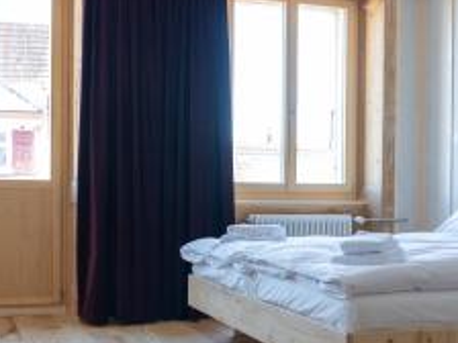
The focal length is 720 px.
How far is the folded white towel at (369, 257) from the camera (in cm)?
285.4
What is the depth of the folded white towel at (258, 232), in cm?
400.4
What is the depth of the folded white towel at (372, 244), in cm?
287.1
